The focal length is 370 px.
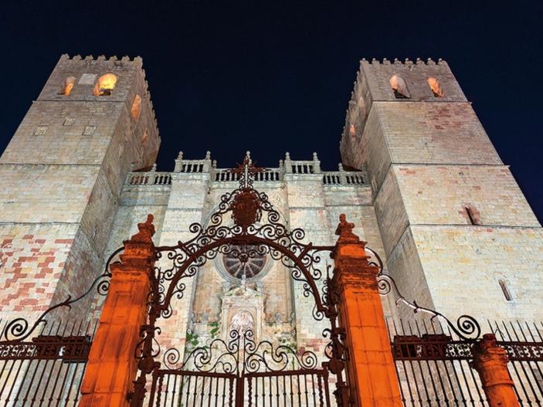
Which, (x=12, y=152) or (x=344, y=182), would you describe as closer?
(x=12, y=152)

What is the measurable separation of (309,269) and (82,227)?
749 cm

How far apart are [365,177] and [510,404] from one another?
12830 mm

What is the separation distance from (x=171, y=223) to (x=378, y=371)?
10.2m

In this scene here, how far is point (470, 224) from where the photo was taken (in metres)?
12.1

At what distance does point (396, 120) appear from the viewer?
50.7 ft

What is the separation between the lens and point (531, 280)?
10683mm

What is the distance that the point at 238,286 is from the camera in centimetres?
1259

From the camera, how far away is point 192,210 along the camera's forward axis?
14.0m

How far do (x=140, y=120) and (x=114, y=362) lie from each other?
51.7 ft

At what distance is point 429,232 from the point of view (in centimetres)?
1175

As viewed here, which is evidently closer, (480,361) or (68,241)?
(480,361)

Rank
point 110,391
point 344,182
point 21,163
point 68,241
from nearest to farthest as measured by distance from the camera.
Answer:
1. point 110,391
2. point 68,241
3. point 21,163
4. point 344,182

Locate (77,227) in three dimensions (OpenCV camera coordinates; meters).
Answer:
(-6.03, 0.75, 11.17)

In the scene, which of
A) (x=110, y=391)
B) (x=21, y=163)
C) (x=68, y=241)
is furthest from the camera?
(x=21, y=163)

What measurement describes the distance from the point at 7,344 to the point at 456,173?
13.6 meters

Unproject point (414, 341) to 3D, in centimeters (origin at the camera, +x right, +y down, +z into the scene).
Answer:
(194, 190, 526)

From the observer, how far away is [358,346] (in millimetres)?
4823

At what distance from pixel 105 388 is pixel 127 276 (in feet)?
4.85

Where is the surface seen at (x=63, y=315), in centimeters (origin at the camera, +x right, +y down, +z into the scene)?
(-603, 325, 1038)

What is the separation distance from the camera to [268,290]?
13.3m

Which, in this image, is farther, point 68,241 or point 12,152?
point 12,152

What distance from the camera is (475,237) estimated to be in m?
11.7
